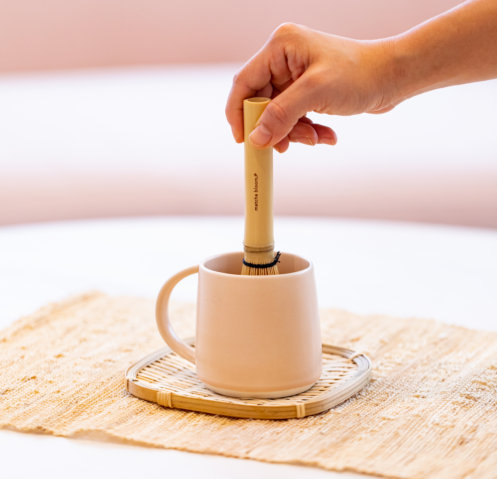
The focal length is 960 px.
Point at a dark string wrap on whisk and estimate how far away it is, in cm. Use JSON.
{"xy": [264, 265], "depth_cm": 68.9}
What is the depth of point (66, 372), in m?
0.754
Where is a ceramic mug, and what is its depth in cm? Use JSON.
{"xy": [251, 327], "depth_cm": 67.0}
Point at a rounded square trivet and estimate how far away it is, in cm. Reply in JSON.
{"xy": [192, 393], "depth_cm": 69.6}
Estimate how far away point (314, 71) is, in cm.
67.7
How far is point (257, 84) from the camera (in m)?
0.726
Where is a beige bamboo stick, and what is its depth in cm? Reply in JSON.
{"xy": [258, 196], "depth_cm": 68.0}
